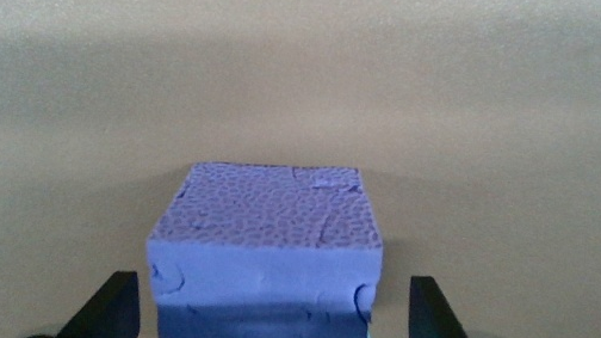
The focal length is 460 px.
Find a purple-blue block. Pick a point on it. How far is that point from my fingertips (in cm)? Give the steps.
Where the fingertips would meet: at (275, 299), depth ~ 16.4 cm
Purple-blue block: at (265, 253), depth ~ 11.3 cm
Forward = object depth - fingertip depth = 11.3 - 16.4 = -5.1 cm
Right of the fingertips ~ 0.1 cm
Down from the fingertips ~ -3.1 cm
Total distance = sqrt(forward**2 + right**2 + down**2) = sqrt((-5.1)**2 + 0.1**2 + (-3.1)**2) = 6.0 cm
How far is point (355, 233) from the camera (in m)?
0.122
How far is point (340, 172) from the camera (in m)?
0.165
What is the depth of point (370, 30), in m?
0.158
